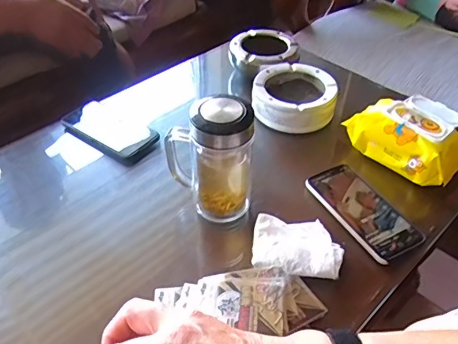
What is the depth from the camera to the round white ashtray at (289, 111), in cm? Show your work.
Edge pixels: (251, 98), (337, 98)
Actual span across the view ≈ 14.9 cm
Apparent span = 337 − 251 = 86 px
Focal length ≈ 450 px
Distance = focal length × actual span ÷ apparent span = 450 × 14.9 ÷ 86 = 78.0 cm
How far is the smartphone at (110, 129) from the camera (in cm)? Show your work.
Edge pixels: (72, 112), (147, 153)
Actual span across the view ≈ 14.1 cm
Apparent span = √((147 − 72)² + (153 − 112)²) = 85 px
Distance = focal length × actual span ÷ apparent span = 450 × 14.1 ÷ 85 = 74.6 cm
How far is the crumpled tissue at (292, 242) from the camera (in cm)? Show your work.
Edge pixels: (253, 241), (344, 252)
Actual span across the view ≈ 11.3 cm
Apparent span = √((344 − 253)² + (252 − 241)²) = 92 px
Distance = focal length × actual span ÷ apparent span = 450 × 11.3 ÷ 92 = 55.3 cm
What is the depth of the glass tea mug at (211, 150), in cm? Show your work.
Edge pixels: (212, 95), (212, 222)
Actual span across the view ≈ 16.2 cm
Apparent span = 222 − 95 = 127 px
Distance = focal length × actual span ÷ apparent span = 450 × 16.2 ÷ 127 = 57.4 cm
